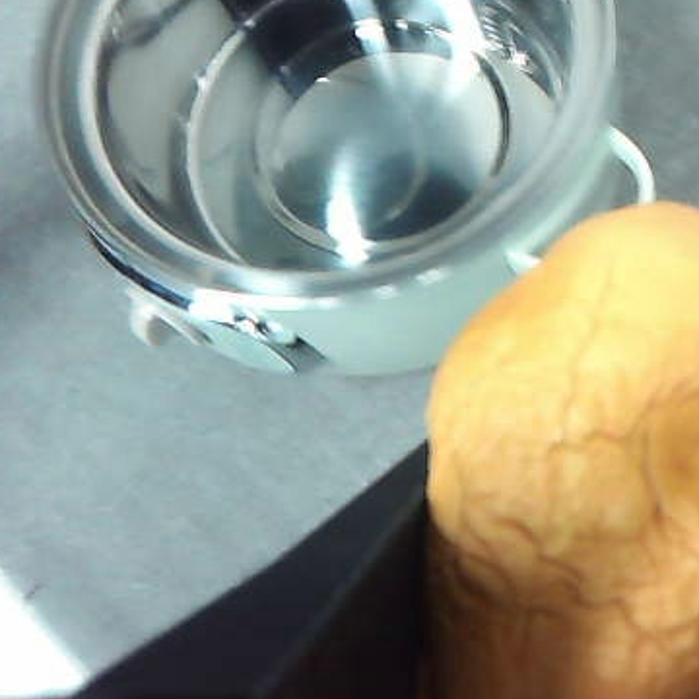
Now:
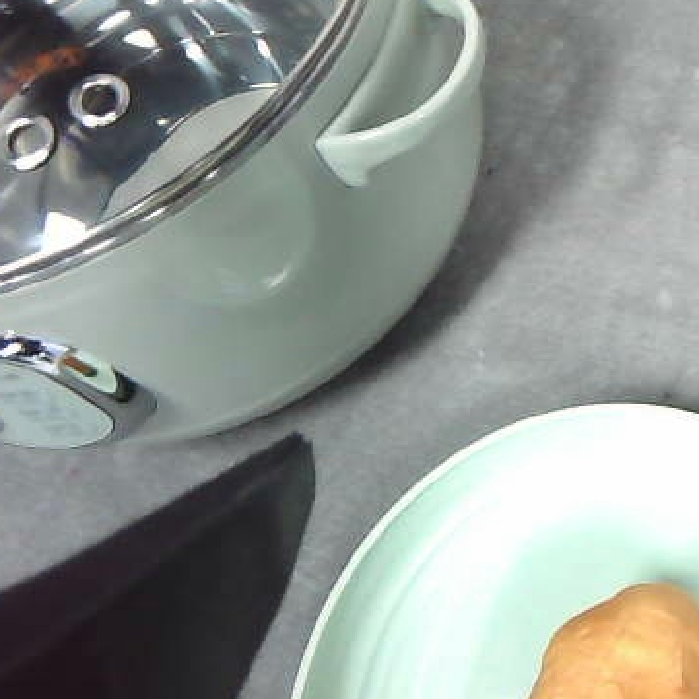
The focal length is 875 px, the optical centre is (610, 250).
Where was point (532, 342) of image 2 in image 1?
hidden
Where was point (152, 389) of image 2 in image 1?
[328, 354]
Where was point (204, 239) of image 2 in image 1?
[410, 299]
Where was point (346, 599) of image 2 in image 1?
hidden
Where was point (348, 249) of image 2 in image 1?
hidden
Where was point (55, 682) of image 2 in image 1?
on the gripper
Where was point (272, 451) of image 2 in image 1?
on the gripper
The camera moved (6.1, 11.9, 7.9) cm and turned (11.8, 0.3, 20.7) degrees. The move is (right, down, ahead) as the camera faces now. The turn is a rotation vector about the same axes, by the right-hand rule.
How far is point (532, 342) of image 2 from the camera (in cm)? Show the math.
Match in image 1: hidden, so can't triangulate
Depth by eye ≈ 35.5 cm
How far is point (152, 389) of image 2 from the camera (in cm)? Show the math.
Match in image 1: (328, 354)
Lens distortion: small
Without the rotation = (328, 354) rotated by (-11.8, -0.3, -20.7) degrees = (398, 643)
Shift in y = 643 - 389 = 254 px
Pixels from centre = 643 - 250 = 393 px
Depth = (focal length · move down - pixels from centre · move ahead) / shift = (875 · 11.9 - 393 · 7.9) / 254 = (10412.5 - 3104.7) / 254 = 7307.8 / 254 = 28.8 cm
